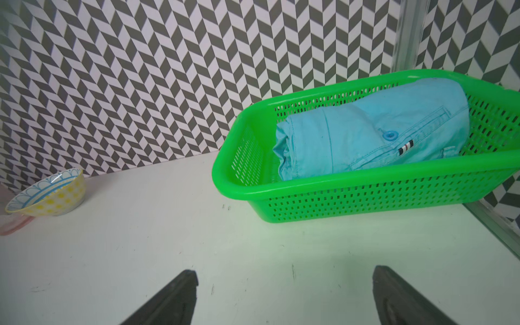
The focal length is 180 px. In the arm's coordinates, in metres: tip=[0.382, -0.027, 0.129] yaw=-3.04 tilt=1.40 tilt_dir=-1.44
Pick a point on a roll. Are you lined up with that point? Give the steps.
Roll: pixel (366, 134)
Going straight down, the gripper lands: below the image
Gap right in the image ≈ 0.107 m
Gap up in the image ≈ 0.152 m
Image right, in the arm's axes = (cos(yaw), sin(yaw)) = (cos(-3.04), sin(-3.04)) = (-0.995, -0.101)
Image up, in the arm's axes = (-sin(yaw), cos(yaw)) = (0.101, -0.995)
Move = gap right × image right + gap up × image up = 0.107 × (-0.995, -0.101) + 0.152 × (0.101, -0.995) = (-0.091, -0.162) m
Target = tip + move = (0.382, -0.027) + (-0.091, -0.162) = (0.291, -0.189) m
Length of the move = √((-0.091)² + (-0.162)²) = 0.186 m
Lined up (within 0.02 m)? 0.186 ≥ 0.02, so no
